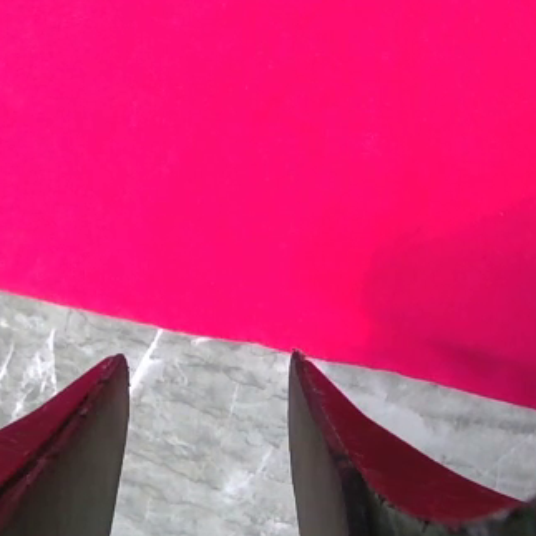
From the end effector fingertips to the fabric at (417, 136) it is 76 millimetres.
